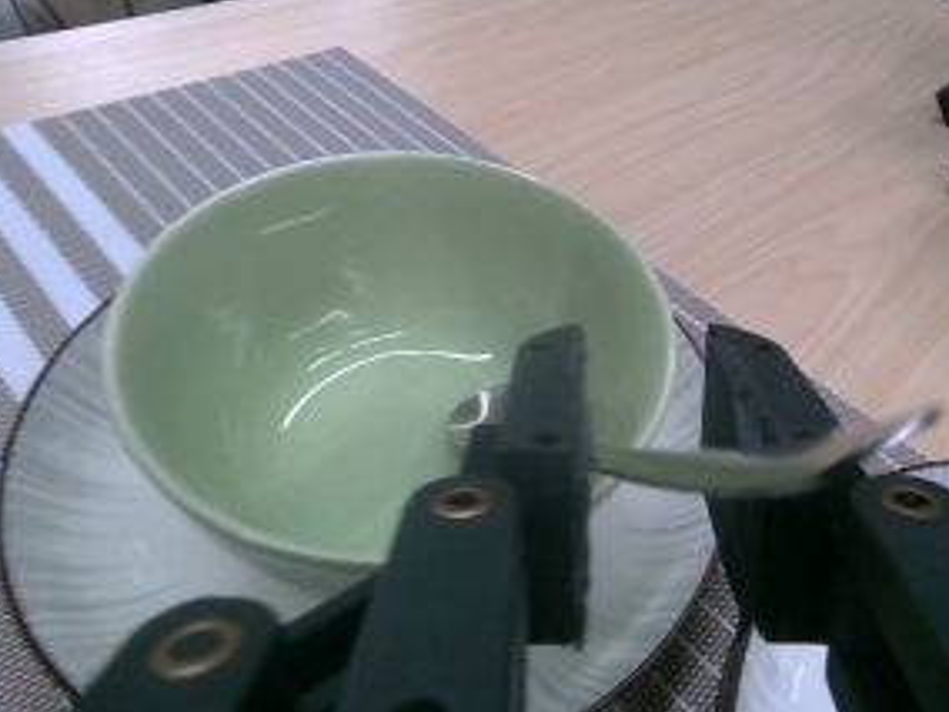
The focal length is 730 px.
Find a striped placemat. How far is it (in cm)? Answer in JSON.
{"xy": [15, 215], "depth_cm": 26.9}
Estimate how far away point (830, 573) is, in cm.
7.7
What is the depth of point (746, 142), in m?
0.39
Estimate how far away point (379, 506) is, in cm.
20.2
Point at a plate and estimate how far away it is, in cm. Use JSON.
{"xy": [108, 556], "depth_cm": 17.3}
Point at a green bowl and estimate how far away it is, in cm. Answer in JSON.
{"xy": [335, 299], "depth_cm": 20.9}
